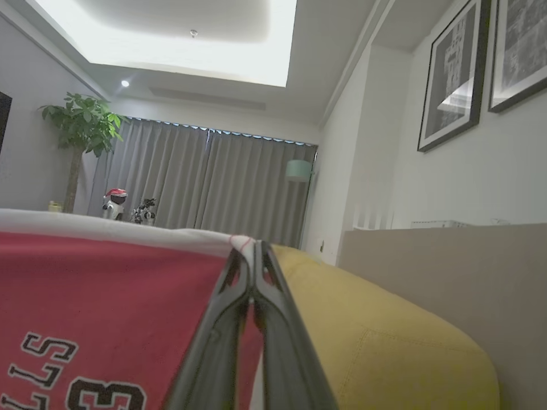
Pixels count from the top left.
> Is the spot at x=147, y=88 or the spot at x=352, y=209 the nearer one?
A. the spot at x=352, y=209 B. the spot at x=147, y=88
A
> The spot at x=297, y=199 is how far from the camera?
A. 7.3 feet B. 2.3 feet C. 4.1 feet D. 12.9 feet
D
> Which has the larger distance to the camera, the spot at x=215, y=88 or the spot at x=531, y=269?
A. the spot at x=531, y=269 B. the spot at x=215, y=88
B
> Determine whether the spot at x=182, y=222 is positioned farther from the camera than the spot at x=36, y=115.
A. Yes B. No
A
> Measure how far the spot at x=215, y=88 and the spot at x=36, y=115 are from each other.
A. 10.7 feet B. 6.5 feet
B
